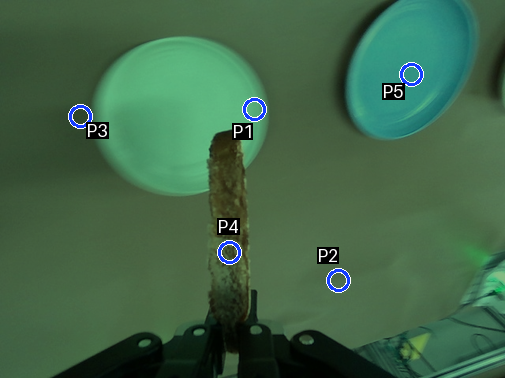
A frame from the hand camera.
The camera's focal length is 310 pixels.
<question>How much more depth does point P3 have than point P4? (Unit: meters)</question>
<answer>~0.236 m</answer>
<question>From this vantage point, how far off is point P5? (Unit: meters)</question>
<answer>~0.454 m</answer>
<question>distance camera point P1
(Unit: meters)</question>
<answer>~0.399 m</answer>
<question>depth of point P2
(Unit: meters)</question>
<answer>~0.689 m</answer>
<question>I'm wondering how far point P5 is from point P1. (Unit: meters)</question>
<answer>~0.249 m</answer>
